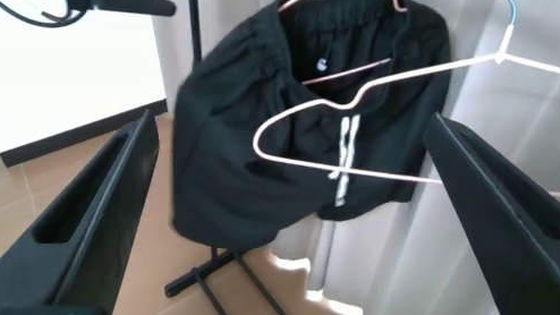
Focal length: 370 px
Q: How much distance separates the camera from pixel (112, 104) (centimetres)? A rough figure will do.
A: 183 centimetres
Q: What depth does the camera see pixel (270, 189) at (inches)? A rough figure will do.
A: 24 inches
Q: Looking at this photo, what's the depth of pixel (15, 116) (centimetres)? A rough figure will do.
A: 158 centimetres
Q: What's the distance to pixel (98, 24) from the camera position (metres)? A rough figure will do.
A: 1.58 metres
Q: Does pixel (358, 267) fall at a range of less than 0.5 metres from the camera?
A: Nope
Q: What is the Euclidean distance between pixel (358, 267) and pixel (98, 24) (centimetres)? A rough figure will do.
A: 149 centimetres
